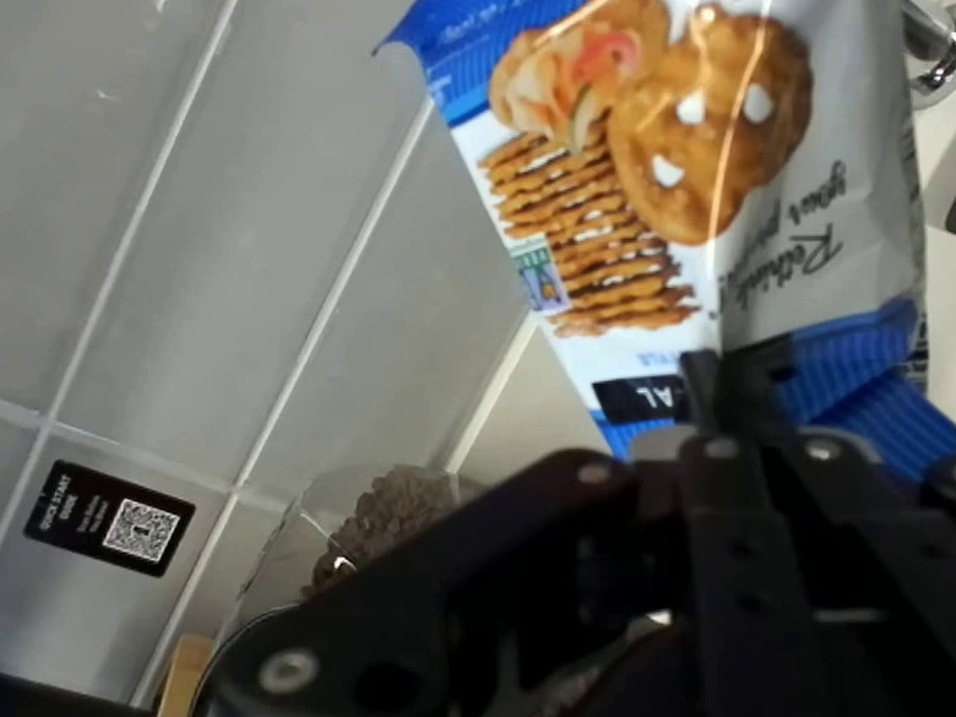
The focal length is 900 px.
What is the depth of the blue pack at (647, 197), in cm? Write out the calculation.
Actual size ≈ 7.3 cm
Edge pixels: (495, 222), (913, 155)
Size in the image = sqrt((913 - 495)^2 + (222 - 155)^2) = 423 px
Depth = focal length * actual size / size in the image = 900 * 7.3 / 423 = 15.5 cm
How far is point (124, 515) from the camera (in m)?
0.495
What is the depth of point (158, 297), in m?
0.462
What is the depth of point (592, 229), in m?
0.156
